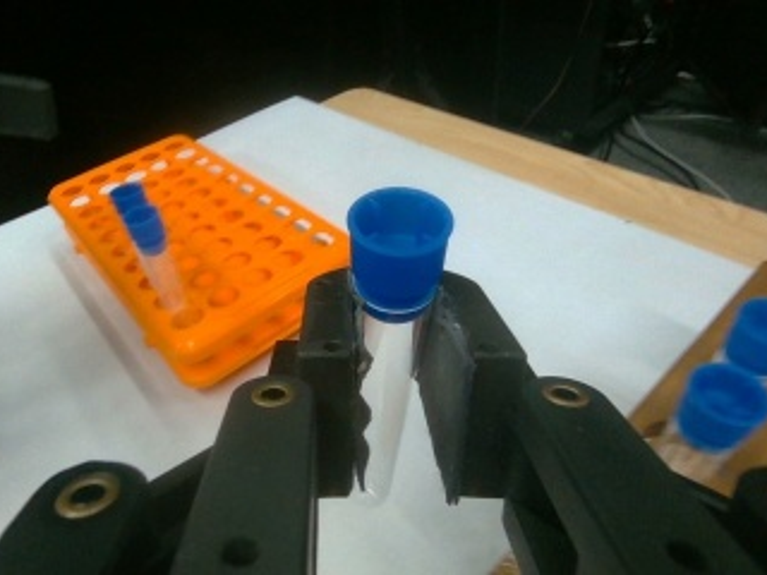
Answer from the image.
When shrinking the frame from the right edge only, which survives the crop longest, the blue-capped tube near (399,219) or the blue cap near (727,403)?
Answer:
The blue-capped tube.
If I push the blue cap near (727,403) from its right side, will it move away from the centre or toward the centre of the photo?
Answer:
Toward the centre.
If someone said the blue-capped tube is farther from the camera than the blue cap near (727,403), would they be right or wrong?
Answer:
Wrong.
At a constant speed, which of the blue cap near (727,403) or the blue-capped tube would the camera reach later if heading straight for it?
Answer:
The blue cap.
